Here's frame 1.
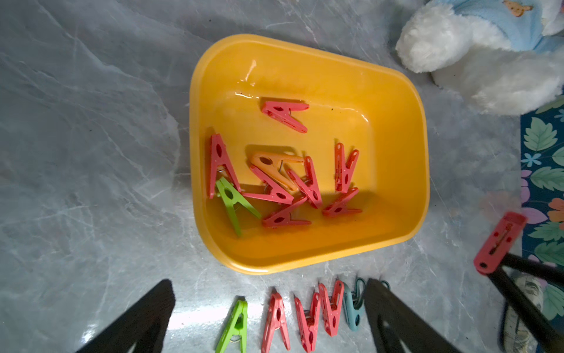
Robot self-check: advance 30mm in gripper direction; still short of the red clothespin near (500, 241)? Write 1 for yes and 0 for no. 1
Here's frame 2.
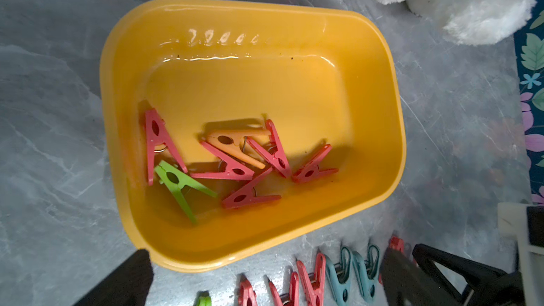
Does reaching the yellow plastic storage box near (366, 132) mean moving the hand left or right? Right.
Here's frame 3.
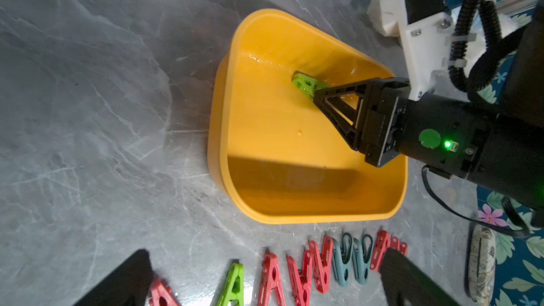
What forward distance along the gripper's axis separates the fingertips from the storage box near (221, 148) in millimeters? 69mm.
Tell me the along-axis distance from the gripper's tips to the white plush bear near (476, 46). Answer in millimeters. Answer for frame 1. 256mm.
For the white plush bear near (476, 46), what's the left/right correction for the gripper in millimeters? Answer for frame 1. Right by 281mm.
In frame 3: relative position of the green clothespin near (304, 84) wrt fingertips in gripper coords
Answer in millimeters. Right by 37mm, up by 5mm, forward by 198mm.
